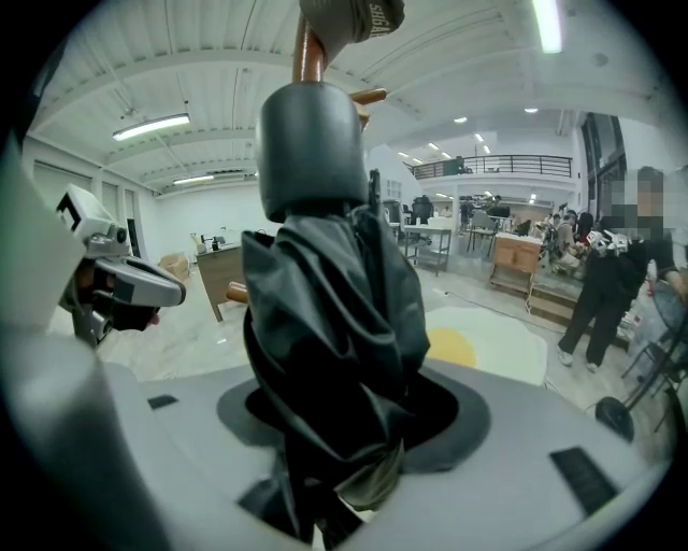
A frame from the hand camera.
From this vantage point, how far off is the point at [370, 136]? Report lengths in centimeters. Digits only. 290.2
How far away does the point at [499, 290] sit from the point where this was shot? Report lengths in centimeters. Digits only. 177.7
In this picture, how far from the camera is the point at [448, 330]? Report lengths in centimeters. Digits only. 94.8
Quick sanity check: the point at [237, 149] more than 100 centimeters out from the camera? yes
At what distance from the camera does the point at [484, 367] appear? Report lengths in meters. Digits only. 0.635
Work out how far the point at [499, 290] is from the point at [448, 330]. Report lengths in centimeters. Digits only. 164.0
